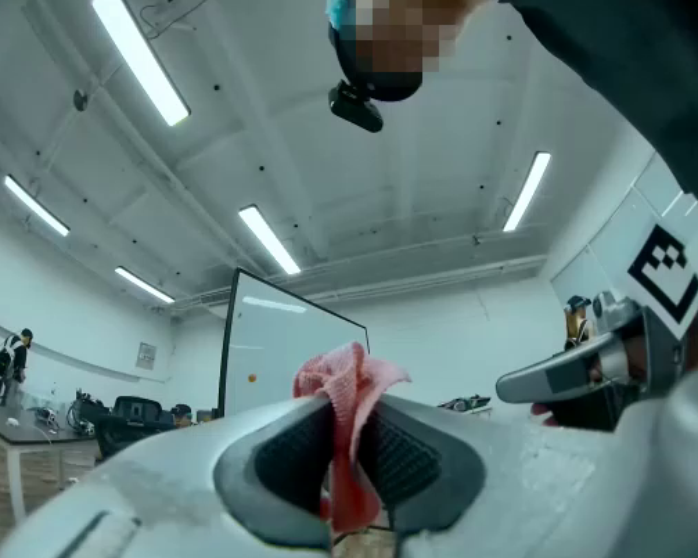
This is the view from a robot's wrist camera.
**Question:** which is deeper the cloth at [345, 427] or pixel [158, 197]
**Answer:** Pixel [158, 197].

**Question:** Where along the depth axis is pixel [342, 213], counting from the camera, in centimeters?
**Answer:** ~311 cm.

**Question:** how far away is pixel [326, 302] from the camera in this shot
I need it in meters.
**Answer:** ~3.71 m.

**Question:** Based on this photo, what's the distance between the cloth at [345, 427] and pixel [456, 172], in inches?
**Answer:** ~132 in.

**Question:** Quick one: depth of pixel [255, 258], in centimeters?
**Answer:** ~350 cm.

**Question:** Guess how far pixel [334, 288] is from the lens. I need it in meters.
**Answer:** ~3.64 m.

